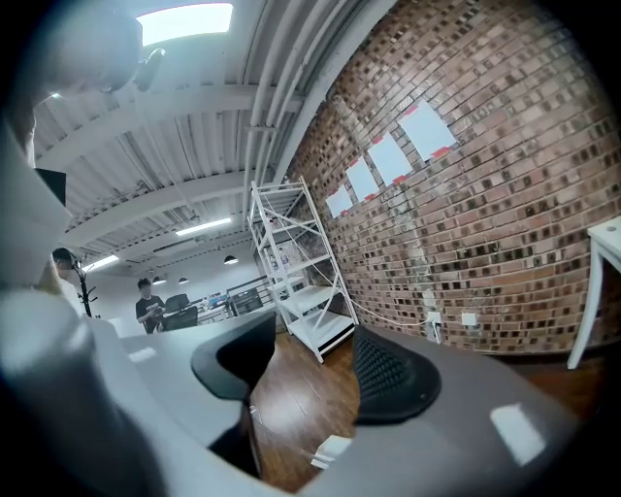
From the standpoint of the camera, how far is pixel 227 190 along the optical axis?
2243 millimetres

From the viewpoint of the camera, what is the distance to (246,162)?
175.6 cm

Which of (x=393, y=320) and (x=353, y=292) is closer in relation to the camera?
(x=393, y=320)

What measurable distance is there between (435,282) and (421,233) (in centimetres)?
33.1

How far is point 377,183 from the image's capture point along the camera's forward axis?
92.3cm

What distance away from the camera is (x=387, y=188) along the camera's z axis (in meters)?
0.875

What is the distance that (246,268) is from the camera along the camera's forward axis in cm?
489.1

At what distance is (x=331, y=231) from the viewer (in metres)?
1.533

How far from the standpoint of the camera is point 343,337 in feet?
4.666

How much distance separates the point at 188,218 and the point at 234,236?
1.848 metres

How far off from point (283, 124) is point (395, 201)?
5.893 feet

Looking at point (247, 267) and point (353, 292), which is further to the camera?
point (247, 267)

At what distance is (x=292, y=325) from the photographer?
1.984 meters

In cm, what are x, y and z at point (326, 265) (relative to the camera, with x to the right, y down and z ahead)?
(18.6, 27.5, 182.4)

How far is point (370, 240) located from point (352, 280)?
1.684 feet

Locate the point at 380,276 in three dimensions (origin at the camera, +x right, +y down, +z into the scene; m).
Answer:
(0.569, 0.268, 1.128)

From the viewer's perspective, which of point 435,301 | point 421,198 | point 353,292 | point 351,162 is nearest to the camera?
point 421,198

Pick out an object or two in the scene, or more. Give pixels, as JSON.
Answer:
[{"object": "person", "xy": [147, 301]}, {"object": "dustpan", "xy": [335, 450]}]
